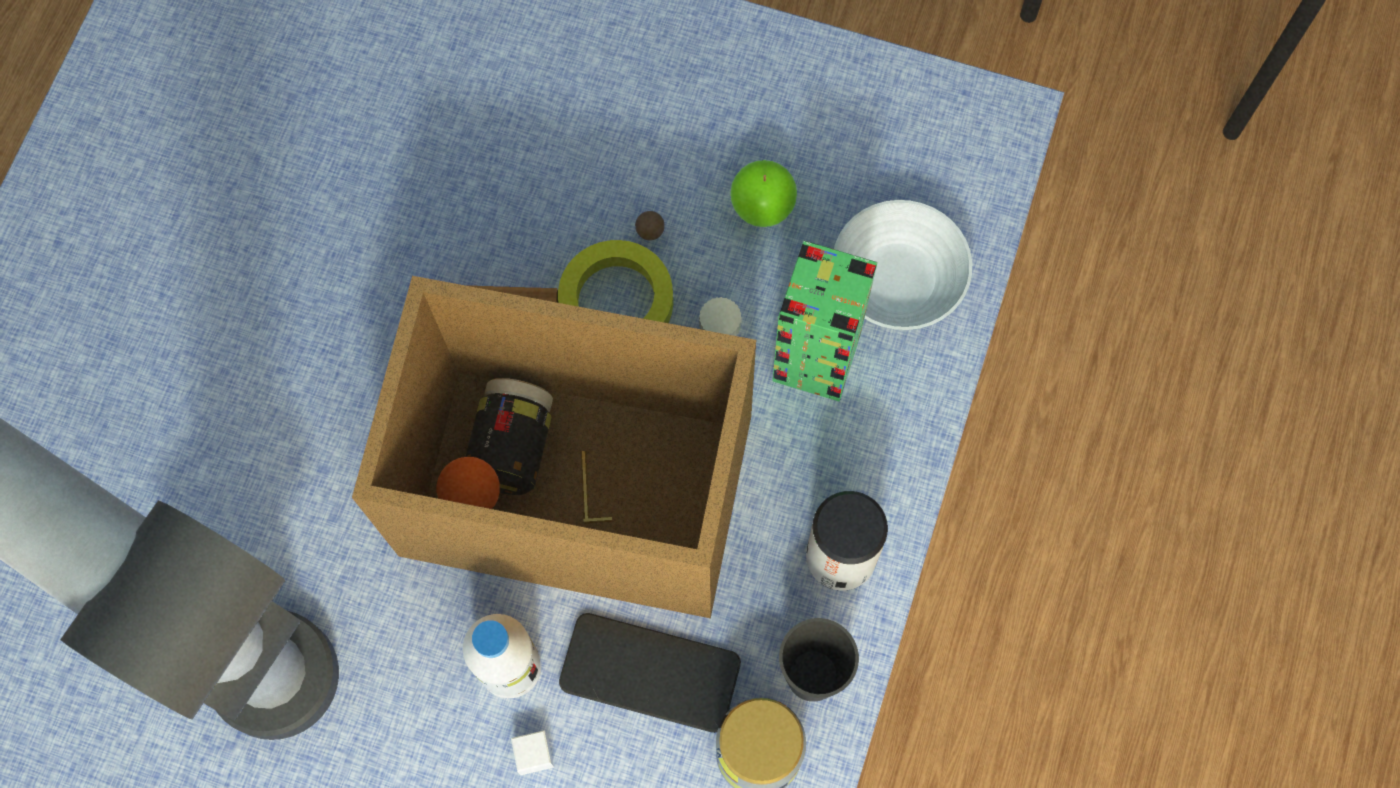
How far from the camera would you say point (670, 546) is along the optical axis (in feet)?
4.592

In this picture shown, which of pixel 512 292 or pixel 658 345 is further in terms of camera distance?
pixel 512 292

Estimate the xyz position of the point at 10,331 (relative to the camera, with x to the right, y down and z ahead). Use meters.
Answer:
(-0.680, -0.062, 1.698)

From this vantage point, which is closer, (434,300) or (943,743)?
(434,300)

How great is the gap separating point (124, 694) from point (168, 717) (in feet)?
0.156

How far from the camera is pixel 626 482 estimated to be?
5.384 feet

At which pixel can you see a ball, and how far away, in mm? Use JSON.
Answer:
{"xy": [649, 225], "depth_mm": 1696}

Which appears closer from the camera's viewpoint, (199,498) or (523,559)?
(523,559)

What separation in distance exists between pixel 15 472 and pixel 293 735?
0.616 meters

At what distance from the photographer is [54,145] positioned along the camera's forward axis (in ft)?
5.775

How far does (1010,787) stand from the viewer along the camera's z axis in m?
2.456

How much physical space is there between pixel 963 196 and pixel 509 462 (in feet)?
1.754

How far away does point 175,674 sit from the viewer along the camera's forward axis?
0.965 meters

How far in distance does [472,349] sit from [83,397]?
40.0cm

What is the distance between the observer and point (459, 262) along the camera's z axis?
5.630 ft

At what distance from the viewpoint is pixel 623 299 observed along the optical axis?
1702mm

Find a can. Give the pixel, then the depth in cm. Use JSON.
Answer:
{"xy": [846, 540], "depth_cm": 150.0}

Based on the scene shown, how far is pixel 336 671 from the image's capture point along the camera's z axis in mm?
1576

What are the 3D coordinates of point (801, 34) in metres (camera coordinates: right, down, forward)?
(0.106, -0.374, 1.792)
